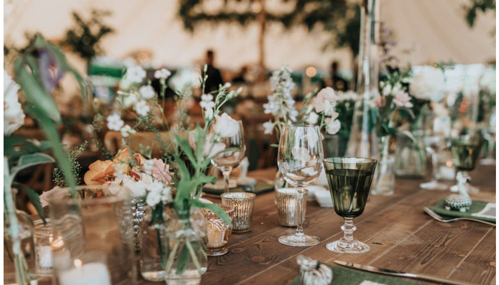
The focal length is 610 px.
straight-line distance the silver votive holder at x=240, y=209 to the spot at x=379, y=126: 550 millimeters.
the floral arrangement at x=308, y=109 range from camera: 1271 millimeters.
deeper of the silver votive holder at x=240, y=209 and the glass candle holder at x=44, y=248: The silver votive holder.
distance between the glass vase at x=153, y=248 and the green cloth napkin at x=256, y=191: 590 millimeters.
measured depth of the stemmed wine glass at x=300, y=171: 984 millimeters.
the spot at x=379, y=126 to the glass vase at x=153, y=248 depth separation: 623 millimeters.
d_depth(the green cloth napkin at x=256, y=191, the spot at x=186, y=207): 596 millimeters.
